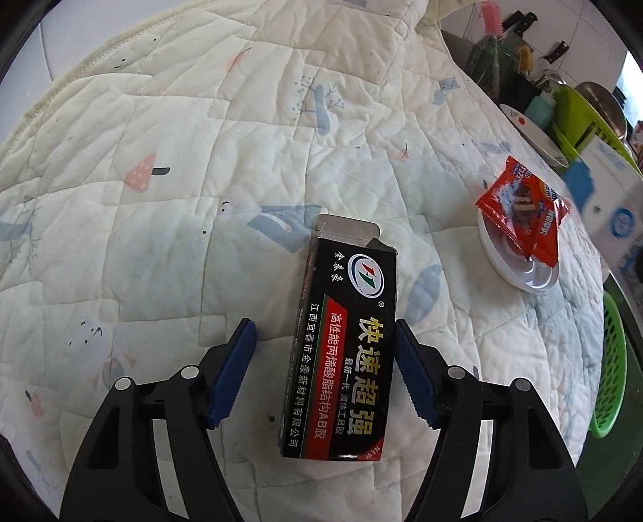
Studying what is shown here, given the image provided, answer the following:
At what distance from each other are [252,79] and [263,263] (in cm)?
14.9

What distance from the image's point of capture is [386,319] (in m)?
0.11

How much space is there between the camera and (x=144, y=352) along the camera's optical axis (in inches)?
4.04

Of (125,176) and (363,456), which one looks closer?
(363,456)

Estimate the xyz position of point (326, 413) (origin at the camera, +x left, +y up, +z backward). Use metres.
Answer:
(-0.001, -0.062, -0.086)

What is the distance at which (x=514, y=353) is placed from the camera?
12.4 centimetres

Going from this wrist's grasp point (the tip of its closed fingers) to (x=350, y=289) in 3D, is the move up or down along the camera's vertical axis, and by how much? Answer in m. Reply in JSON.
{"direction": "up", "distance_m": 0.021}

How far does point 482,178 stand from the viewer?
0.675 feet

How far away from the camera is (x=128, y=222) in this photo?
123 millimetres

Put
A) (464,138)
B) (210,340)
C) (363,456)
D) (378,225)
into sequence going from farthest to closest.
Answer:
(464,138), (378,225), (210,340), (363,456)

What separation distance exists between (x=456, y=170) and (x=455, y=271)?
11.7 cm

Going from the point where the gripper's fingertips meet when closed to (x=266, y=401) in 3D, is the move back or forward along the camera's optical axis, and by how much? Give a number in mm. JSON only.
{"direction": "back", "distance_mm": 27}

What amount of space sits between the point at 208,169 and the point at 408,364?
0.17 m

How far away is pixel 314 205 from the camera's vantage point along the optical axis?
0.16 metres

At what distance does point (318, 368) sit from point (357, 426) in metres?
0.03

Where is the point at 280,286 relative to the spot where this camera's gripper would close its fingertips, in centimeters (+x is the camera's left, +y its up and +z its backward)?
(2.3, 2.0, -0.2)

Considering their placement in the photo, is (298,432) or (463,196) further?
(463,196)

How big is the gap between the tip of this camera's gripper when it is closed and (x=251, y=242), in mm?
63

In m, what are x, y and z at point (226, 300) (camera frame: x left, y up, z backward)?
(0.052, -0.022, -0.125)

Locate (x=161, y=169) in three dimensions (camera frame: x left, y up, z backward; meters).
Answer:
(0.109, 0.061, -0.133)

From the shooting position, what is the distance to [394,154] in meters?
0.20

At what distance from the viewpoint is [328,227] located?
135 millimetres

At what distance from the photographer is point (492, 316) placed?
0.446 feet

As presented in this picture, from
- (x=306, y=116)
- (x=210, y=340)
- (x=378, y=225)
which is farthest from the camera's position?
(x=306, y=116)

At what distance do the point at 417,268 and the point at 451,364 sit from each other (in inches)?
2.49

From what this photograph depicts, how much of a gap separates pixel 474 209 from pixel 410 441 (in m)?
0.18
